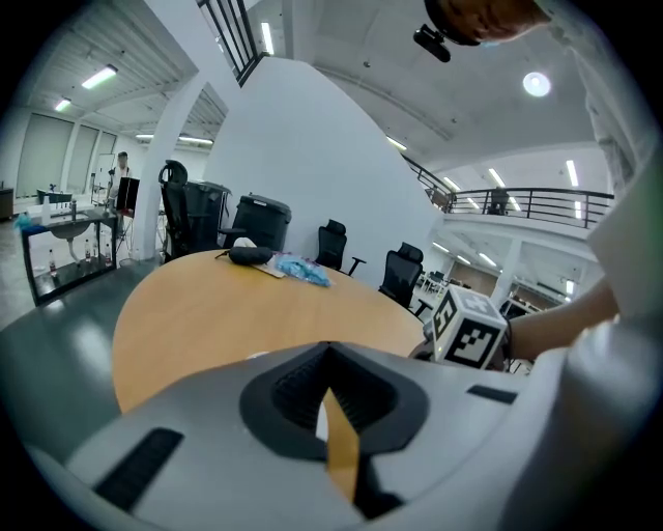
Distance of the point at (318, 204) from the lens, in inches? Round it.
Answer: 84 inches
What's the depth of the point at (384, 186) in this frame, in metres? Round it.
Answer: 2.19 metres
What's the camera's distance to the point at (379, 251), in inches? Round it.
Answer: 97 inches
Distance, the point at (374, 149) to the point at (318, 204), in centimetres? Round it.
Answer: 123 centimetres
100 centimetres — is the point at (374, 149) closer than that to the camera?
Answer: no
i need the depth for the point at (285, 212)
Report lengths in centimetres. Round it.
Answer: 155 centimetres
